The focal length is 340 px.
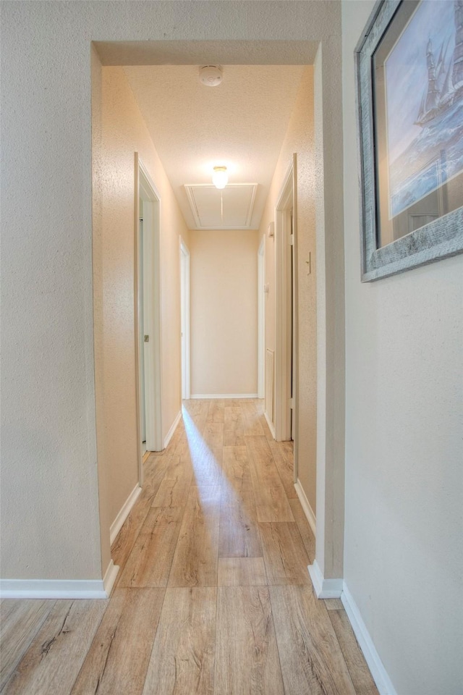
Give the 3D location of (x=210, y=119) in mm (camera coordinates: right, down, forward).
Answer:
(-141, -1512, 2273)

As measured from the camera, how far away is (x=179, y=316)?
3.86 metres

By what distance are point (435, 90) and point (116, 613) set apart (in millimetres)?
1807

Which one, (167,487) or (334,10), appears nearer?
(334,10)

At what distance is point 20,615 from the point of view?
1.28m

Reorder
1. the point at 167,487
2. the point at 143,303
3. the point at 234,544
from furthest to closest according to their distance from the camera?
1. the point at 143,303
2. the point at 167,487
3. the point at 234,544

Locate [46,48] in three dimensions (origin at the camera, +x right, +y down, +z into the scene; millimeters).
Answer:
(-695, -1121, 1289)

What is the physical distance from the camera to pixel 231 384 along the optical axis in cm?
508

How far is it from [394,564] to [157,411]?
2149 mm

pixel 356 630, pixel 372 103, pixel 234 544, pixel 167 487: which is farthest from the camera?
pixel 167 487

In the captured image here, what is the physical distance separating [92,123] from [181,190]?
231 cm

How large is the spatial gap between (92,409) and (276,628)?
103 cm

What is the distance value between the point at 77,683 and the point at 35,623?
327 millimetres

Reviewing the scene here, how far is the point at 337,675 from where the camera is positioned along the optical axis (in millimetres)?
1034

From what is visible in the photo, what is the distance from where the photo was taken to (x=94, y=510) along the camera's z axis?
53.3 inches

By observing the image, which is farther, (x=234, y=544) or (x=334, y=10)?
(x=234, y=544)

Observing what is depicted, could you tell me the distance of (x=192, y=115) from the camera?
224cm

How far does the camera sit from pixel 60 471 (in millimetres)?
1348

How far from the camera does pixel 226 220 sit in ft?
14.8

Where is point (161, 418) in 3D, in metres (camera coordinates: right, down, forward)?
(-0.58, 0.60, 2.87)

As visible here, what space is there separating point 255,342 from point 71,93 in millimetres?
3977

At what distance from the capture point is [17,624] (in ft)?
4.07

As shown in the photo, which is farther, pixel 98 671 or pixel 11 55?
pixel 11 55
